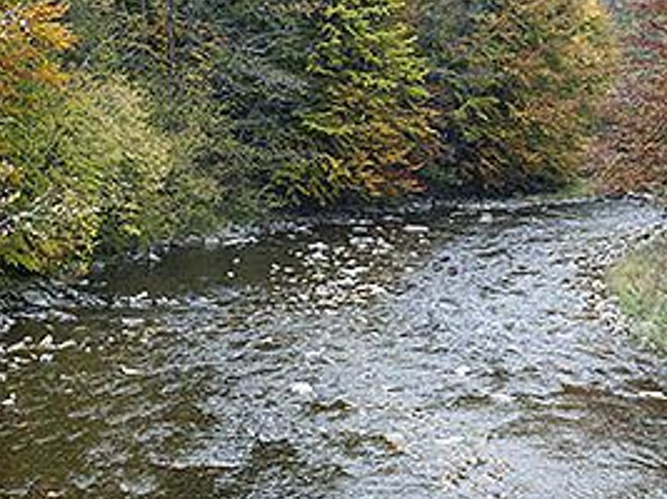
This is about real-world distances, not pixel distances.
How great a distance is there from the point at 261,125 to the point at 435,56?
27.4 ft

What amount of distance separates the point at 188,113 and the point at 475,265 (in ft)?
25.7

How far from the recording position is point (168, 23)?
26.0m

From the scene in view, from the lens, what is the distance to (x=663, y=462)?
10.3 metres

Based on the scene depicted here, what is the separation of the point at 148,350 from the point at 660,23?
12.6 metres

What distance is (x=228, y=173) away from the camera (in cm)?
2649

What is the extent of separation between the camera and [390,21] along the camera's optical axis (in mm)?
31009

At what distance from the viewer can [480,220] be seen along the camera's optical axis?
94.9 ft

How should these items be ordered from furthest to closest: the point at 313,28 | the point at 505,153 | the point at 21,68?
the point at 505,153 → the point at 313,28 → the point at 21,68

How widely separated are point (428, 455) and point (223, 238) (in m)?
14.9

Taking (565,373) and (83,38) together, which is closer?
(565,373)

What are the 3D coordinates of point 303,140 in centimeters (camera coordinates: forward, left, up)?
(2925, 80, 286)

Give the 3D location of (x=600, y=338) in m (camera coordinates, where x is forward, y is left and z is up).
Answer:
(15.19, -3.50, -1.16)

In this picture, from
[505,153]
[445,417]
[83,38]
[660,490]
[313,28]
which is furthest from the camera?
[505,153]

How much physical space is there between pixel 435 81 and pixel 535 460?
84.2ft

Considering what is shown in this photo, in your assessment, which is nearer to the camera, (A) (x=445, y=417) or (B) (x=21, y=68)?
(A) (x=445, y=417)

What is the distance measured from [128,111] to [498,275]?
7.24 m

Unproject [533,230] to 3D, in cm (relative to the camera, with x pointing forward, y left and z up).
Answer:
(2695, -468, 46)

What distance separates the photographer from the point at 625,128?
857 inches

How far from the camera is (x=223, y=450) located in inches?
405

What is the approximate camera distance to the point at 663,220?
2469 centimetres

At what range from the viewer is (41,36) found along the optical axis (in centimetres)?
1465
